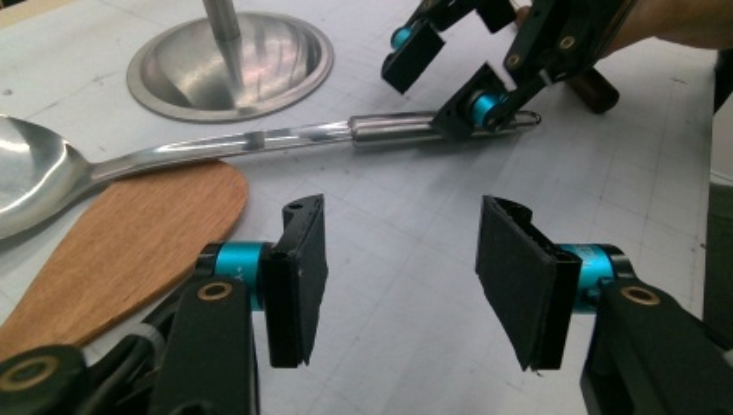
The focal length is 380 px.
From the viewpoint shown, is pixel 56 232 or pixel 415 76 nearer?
pixel 56 232

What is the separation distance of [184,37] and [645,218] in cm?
33.5

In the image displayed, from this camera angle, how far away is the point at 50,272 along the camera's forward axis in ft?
0.537

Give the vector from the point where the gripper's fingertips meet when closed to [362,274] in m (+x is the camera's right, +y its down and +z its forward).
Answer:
(-0.012, 0.023, 0.060)

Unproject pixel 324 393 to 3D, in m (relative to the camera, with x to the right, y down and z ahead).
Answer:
(-0.016, 0.071, 0.142)

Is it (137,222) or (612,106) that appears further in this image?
(612,106)

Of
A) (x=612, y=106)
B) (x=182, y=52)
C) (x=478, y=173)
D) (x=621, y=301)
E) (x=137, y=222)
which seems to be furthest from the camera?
(x=182, y=52)

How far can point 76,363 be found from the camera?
0.051 m

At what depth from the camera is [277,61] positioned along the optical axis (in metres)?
0.276

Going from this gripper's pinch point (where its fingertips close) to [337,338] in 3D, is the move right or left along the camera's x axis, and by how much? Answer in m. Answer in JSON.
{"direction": "left", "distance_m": 0.021}

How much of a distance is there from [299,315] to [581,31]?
0.169 metres

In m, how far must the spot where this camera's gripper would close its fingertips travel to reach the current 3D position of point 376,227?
0.077

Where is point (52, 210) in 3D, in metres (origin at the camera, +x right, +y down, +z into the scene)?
(-0.158, 0.001, 0.187)

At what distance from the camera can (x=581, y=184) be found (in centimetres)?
21.1

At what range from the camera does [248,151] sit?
20.8 centimetres

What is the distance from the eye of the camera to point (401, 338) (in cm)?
15.6

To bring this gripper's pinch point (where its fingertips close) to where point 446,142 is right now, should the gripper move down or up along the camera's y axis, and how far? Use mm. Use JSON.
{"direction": "up", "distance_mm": 47}

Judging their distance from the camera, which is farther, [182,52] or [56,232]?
[182,52]

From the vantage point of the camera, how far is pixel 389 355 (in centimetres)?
15.1

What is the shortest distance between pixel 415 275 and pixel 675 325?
0.118 meters

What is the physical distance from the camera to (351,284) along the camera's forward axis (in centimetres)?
17.0

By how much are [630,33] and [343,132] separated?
0.518 feet

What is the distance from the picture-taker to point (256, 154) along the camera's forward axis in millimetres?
220

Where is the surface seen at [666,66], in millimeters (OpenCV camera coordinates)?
(234, -110, 291)

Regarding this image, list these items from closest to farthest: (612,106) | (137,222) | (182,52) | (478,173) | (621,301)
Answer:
1. (621,301)
2. (137,222)
3. (478,173)
4. (612,106)
5. (182,52)

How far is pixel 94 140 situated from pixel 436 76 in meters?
0.228

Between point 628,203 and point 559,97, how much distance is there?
0.095m
